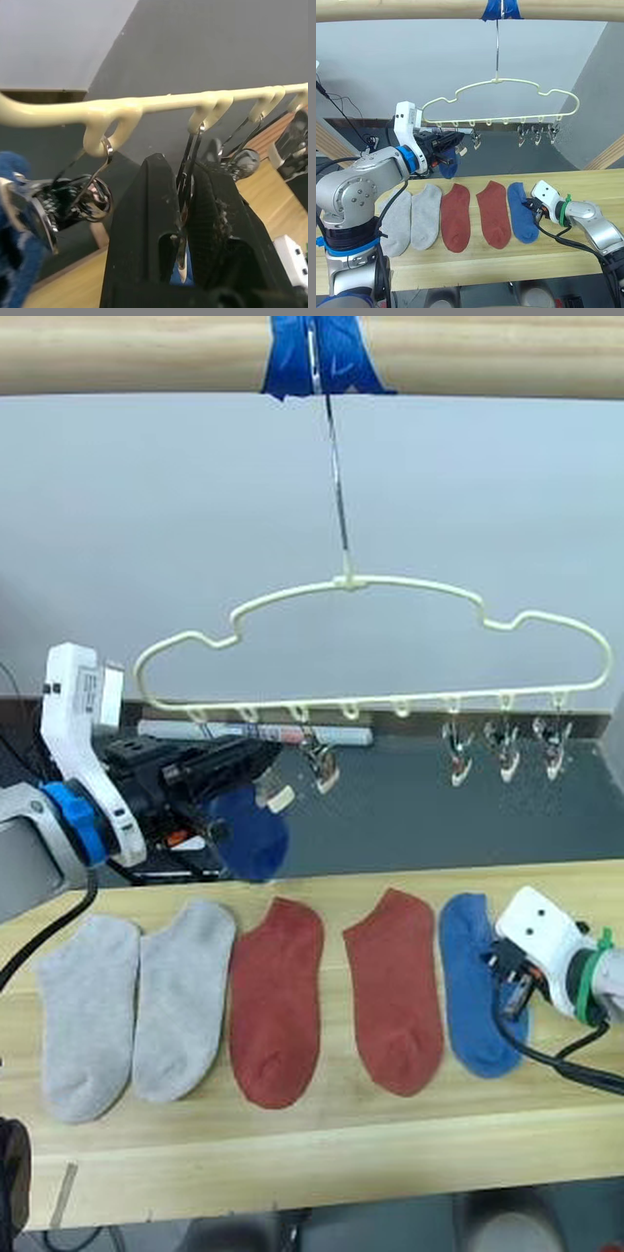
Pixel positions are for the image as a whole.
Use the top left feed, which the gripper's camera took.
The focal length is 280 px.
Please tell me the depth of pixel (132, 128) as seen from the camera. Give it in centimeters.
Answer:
8.7
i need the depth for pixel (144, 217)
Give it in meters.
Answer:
0.066
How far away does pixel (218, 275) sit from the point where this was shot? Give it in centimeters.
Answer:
6.6
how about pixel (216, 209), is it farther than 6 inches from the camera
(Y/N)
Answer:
N
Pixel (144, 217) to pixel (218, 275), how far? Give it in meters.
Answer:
0.022
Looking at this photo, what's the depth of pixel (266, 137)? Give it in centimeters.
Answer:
62.6
